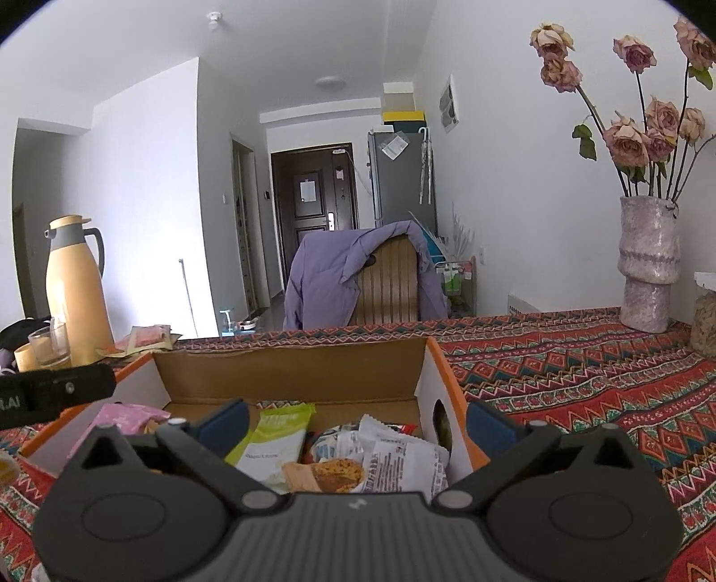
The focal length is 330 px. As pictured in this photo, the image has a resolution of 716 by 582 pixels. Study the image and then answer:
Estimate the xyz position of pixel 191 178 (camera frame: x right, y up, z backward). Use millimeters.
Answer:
(-1397, 1208, -2337)

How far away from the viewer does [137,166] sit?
2.264 m

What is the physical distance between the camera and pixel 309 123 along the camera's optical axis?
407.7 cm

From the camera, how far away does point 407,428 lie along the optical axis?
28.5cm

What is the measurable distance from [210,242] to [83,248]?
2305 mm

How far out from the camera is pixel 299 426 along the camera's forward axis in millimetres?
268

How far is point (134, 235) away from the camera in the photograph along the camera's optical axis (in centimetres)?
244.5

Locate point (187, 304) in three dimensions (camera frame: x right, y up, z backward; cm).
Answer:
(-149.6, 16.7, -263.4)

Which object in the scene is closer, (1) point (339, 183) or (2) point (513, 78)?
(2) point (513, 78)

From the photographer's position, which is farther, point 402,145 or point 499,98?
point 402,145

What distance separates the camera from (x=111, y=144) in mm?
2171

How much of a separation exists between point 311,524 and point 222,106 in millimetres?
3684

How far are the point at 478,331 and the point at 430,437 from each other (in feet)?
1.038

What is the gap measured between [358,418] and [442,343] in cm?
22.4

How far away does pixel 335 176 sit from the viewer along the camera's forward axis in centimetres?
436.6

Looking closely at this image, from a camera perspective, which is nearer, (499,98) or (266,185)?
(499,98)

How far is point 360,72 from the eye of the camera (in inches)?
112.91
